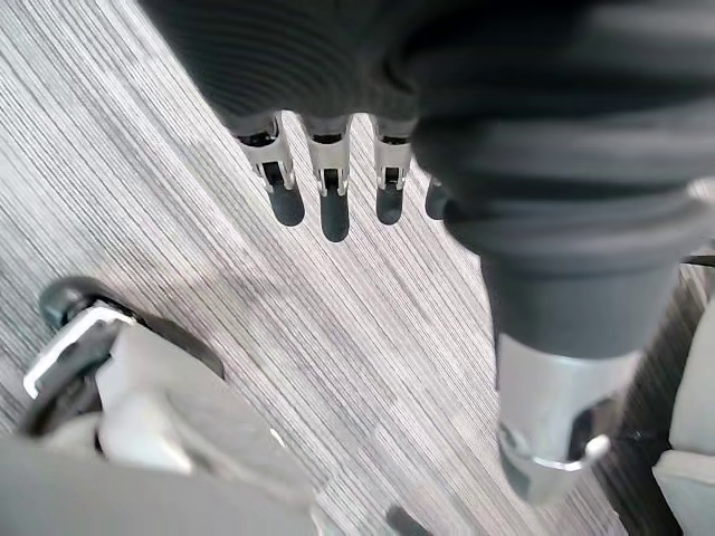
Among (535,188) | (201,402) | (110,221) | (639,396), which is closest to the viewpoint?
(535,188)

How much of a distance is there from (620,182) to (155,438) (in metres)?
0.210

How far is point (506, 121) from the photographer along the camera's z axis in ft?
0.144

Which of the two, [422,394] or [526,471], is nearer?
[526,471]

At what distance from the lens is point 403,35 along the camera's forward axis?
45 mm

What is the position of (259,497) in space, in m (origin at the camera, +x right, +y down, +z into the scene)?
(-0.060, 0.122, 0.188)

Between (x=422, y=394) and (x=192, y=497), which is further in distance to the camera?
(x=422, y=394)

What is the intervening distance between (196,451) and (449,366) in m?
0.424

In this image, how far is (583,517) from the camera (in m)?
0.614

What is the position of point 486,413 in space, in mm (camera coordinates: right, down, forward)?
(195, 224, 556)

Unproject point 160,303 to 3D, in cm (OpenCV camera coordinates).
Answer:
(-23.8, 2.9, 38.8)

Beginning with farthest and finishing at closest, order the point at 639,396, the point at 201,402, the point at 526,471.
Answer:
the point at 639,396
the point at 201,402
the point at 526,471

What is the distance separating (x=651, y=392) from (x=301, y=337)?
76.7 centimetres

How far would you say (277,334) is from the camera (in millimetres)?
436

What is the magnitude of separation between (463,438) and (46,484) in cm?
52.2

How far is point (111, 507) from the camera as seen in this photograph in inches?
5.02

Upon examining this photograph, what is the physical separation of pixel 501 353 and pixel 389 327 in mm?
437

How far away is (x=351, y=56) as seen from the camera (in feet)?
0.183

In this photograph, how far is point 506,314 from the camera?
6.1cm

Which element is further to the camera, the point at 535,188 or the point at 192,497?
the point at 192,497

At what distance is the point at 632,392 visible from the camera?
0.700m

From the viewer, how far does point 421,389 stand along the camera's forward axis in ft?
1.681

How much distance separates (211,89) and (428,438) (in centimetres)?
53.4
